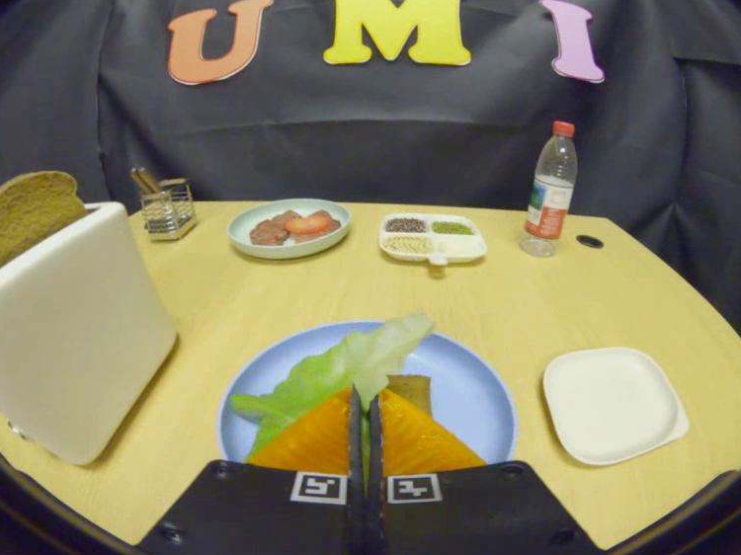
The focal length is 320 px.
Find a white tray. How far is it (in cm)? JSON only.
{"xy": [454, 247], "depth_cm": 47.4}
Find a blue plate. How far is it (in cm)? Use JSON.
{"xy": [472, 408], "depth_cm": 20.3}
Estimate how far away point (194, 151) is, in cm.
72.1
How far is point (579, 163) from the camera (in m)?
0.735
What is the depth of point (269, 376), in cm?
23.1
